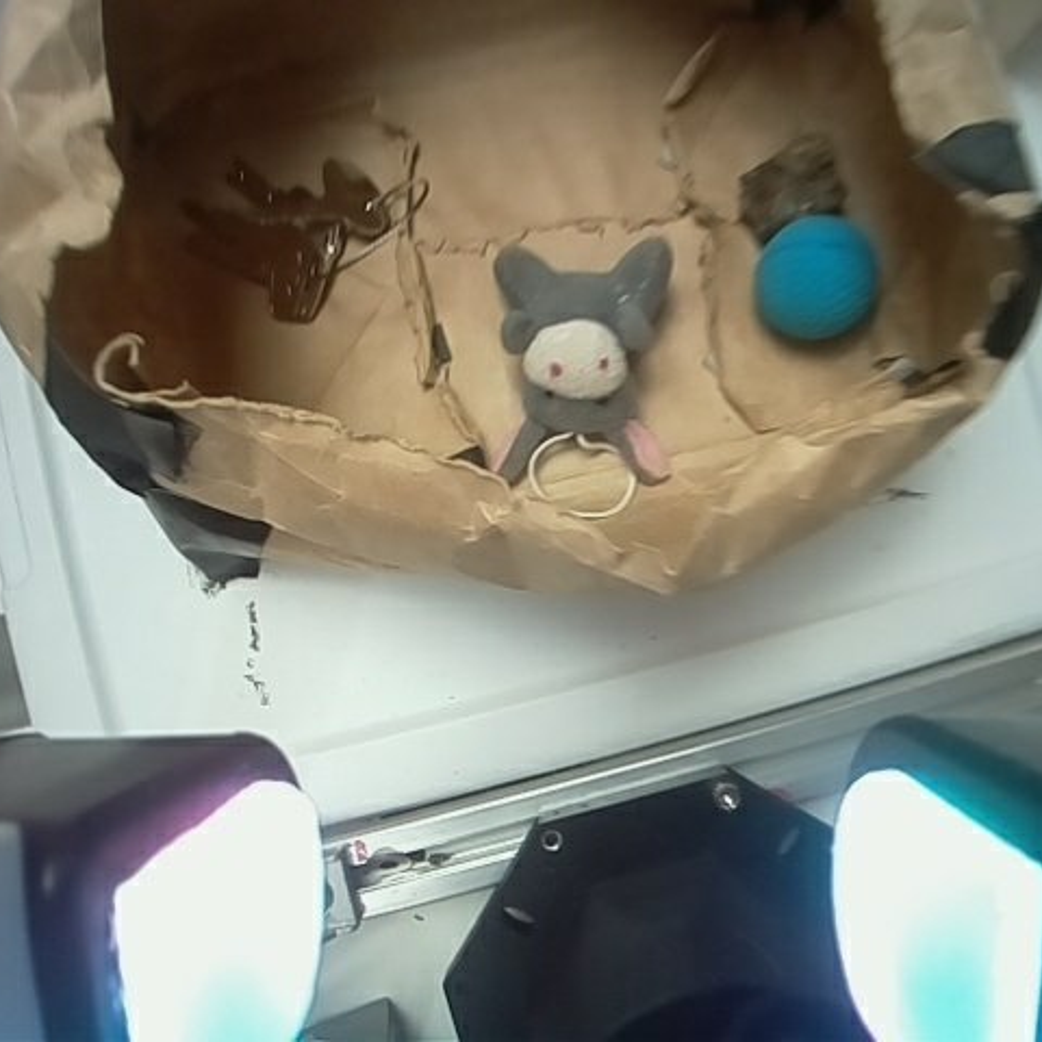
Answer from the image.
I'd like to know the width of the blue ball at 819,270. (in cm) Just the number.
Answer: 4
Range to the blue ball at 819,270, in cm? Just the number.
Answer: 22
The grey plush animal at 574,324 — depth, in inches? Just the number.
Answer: 9
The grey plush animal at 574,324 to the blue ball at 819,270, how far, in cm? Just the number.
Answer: 8
